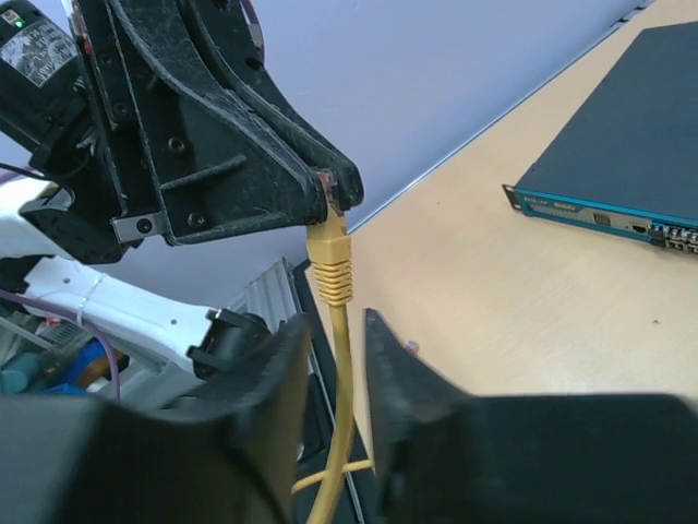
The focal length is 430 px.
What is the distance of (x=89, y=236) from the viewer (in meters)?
0.29

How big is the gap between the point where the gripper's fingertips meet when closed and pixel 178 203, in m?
0.08

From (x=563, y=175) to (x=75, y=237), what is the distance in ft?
1.50

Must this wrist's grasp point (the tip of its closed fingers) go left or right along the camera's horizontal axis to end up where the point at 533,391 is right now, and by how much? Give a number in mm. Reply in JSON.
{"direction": "right", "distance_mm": 167}

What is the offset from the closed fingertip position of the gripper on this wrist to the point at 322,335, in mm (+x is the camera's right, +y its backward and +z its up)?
(-35, -444, -78)

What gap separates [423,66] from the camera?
0.67m

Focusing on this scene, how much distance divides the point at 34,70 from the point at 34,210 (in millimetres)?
120

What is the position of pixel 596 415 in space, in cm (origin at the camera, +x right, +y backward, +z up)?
(1.9, -3.3, -1.2)

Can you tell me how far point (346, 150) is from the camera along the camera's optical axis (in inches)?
27.74

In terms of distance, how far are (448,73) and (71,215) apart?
0.59 meters

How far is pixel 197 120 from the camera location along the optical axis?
0.16 m

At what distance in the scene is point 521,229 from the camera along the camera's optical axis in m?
0.51

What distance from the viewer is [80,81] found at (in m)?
0.22

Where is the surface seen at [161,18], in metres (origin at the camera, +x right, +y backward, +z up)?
(-0.070, -0.157, 0.091)

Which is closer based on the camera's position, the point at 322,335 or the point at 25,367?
the point at 322,335

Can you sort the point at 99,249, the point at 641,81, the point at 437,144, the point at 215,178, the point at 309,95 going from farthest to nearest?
the point at 437,144 → the point at 309,95 → the point at 641,81 → the point at 99,249 → the point at 215,178

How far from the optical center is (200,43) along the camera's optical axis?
16.3cm

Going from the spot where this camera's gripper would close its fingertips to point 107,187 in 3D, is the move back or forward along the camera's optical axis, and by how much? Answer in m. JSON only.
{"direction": "forward", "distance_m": 0.117}

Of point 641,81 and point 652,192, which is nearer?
point 652,192

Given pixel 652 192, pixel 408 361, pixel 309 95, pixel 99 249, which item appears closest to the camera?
pixel 408 361

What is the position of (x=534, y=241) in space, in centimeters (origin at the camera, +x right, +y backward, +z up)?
(20.7, -48.4, 2.6)

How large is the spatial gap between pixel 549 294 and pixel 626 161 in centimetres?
15.4

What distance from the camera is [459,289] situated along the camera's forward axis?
19.81 inches

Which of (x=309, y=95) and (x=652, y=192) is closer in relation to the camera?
(x=652, y=192)

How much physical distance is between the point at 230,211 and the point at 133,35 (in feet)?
0.23

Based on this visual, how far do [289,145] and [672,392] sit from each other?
0.35 metres

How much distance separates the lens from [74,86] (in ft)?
0.71
